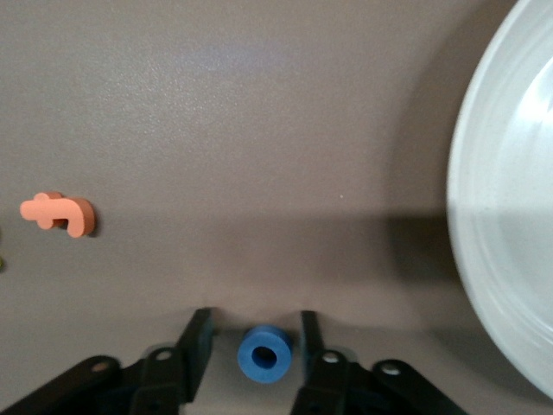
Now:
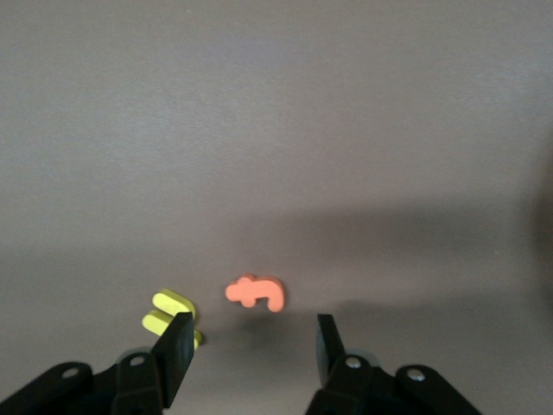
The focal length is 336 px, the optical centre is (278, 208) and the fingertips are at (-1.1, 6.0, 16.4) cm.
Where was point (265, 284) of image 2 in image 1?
[65, 203]
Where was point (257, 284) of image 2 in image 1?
[56, 203]
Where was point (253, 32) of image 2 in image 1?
out of view
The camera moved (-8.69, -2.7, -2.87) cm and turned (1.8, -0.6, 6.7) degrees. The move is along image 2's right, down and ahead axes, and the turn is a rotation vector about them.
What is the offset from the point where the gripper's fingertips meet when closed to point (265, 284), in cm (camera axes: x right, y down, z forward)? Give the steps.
Same point in image 1: (65, 203)
Lens distortion: small
Without the rotation = (65, 203) rotated by (-1.8, 0.6, -6.7) degrees = (71, 238)
Parallax in x = 71 − 265 = -194 px
Pixels from centre = 71 − 278 = -207 px
Depth = (focal length × move right − pixels from centre × move ahead) ÷ parallax = (336 × (-8.69) − (-207) × (-2.87)) ÷ (-194) = (-2919.84 − 594.09) ÷ (-194) = -3513.93 ÷ (-194) = 18.1 cm
Right of the camera = (x − centre x) × depth ÷ focal length = (265 − 278) × 18.1 ÷ 336 = -0.7 cm
Down from the camera = (y − centre y) × depth ÷ focal length = (284 − 208) × 18.1 ÷ 336 = 4.1 cm
Offset = (right, down, depth) − fingertips = (-0.7, 4.1, 18.1) − (-1.1, 6.0, 16.4) = (0.4, -1.9, 1.7) cm
Between the fingers? no
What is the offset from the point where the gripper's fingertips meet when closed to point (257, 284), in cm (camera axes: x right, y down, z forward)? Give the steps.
Same point in image 1: (56, 203)
Lens distortion: small
Without the rotation = (56, 203) rotated by (-1.8, 0.6, -6.7) degrees = (62, 239)
Parallax in x = 62 − 257 = -195 px
Pixels from centre = 62 − 278 = -216 px
Depth = (focal length × move right − pixels from centre × move ahead) ÷ parallax = (336 × (-8.69) − (-216) × (-2.87)) ÷ (-195) = (-2919.84 − 619.92) ÷ (-195) = -3539.76 ÷ (-195) = 18.2 cm
Right of the camera = (x − centre x) × depth ÷ focal length = (257 − 278) × 18.2 ÷ 336 = -1.1 cm
Down from the camera = (y − centre y) × depth ÷ focal length = (284 − 208) × 18.2 ÷ 336 = 4.1 cm
Offset = (right, down, depth) − fingertips = (-1.1, 4.1, 18.2) − (-1.1, 6.0, 16.4) = (0.0, -1.9, 1.8) cm
Between the fingers? no
